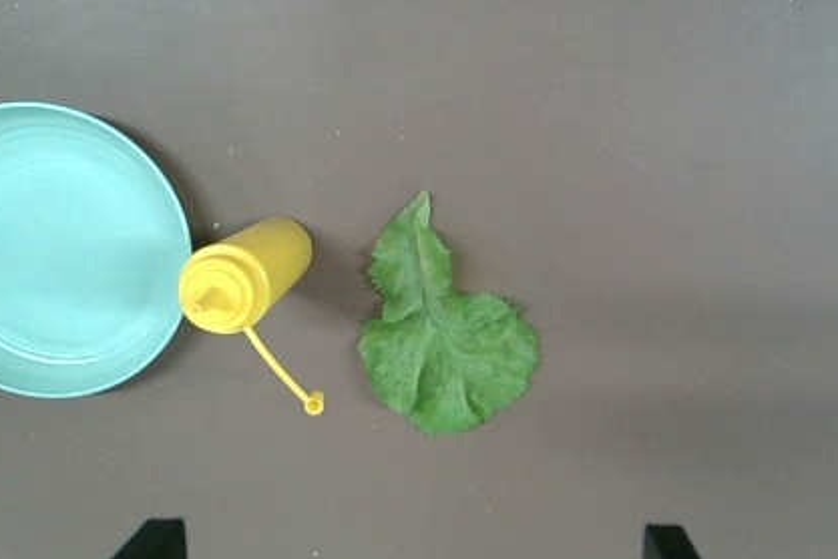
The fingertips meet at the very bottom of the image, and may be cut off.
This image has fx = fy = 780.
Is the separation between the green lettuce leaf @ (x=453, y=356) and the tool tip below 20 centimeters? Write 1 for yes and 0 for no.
0
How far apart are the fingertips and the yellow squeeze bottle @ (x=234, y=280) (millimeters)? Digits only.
257
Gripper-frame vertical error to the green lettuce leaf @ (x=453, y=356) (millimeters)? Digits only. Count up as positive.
-53
